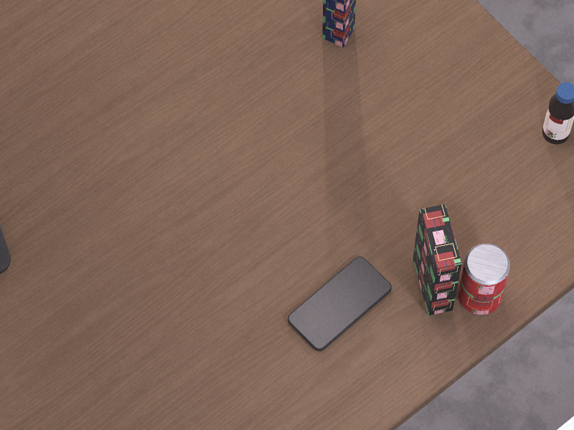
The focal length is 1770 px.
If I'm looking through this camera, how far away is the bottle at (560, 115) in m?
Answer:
about 2.69 m
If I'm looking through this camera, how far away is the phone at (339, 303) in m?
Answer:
about 2.66 m
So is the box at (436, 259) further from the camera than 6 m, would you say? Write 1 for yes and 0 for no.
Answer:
0
